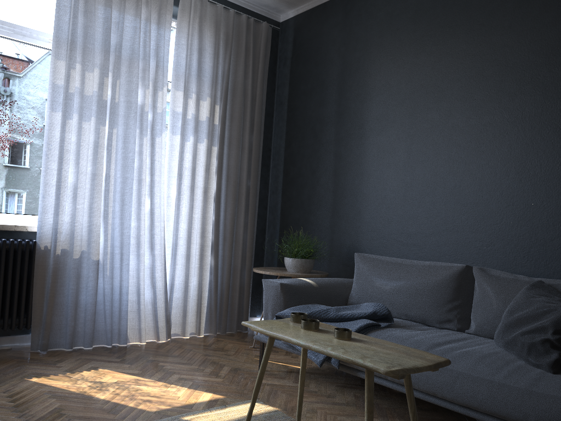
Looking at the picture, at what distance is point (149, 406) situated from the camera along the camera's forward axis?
2.42 metres

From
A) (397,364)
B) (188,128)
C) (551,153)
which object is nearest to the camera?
(397,364)

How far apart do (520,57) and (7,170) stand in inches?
137

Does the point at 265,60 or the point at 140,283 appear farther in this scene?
the point at 265,60

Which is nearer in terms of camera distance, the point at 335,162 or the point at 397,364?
the point at 397,364

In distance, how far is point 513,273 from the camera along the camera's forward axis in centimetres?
286

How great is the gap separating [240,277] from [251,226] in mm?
459

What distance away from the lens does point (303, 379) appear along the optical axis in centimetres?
204

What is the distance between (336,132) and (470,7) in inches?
53.1

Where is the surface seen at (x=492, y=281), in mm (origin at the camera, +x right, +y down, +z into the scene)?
(1128, 337, 2589)

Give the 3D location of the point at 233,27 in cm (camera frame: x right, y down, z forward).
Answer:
(-40, -162, 414)

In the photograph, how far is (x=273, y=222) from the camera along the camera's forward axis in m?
4.63

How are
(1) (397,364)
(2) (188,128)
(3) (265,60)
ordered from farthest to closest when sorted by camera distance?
(3) (265,60) → (2) (188,128) → (1) (397,364)

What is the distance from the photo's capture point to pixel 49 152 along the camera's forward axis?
3.27 metres

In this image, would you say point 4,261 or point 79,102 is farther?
point 79,102

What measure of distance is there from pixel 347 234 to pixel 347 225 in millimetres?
71

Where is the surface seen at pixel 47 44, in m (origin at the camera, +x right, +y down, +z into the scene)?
(-1.72, -1.28, 3.59)

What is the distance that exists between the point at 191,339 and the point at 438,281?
2.04m

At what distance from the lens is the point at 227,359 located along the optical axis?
11.1ft

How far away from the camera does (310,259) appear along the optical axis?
144 inches

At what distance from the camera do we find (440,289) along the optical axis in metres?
2.81

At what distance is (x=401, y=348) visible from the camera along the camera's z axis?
165 centimetres

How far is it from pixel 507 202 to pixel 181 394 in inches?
86.0
